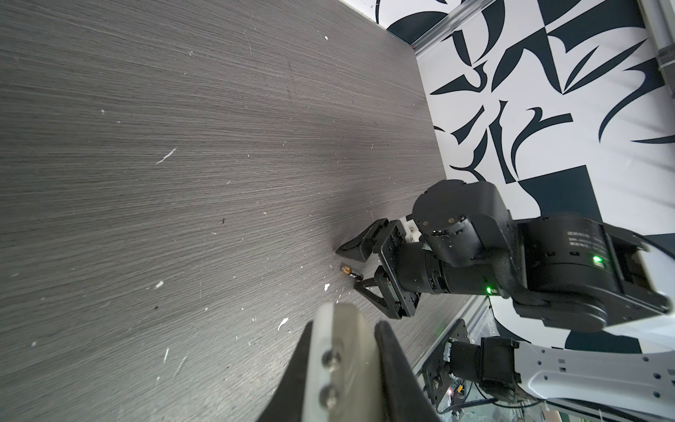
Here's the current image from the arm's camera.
Which has the larger depth value, the surface at 226,324 or the surface at 169,355? Reply in plain English.
The farther one is the surface at 226,324.

How far away does the surface at 90,281 sit from the point where this was shot? Reply in plain English.
I'd estimate 19 cm.

Camera-to-surface at 495,210 range? Reply in plain English.
Looks like 18 cm.

How far does the camera sit from the surface at 119,407? Reply in plain English.
About 19 cm from the camera.

Estimate the camera's range to the surface at 616,394. Reply in plain English.
Looks like 30 cm.

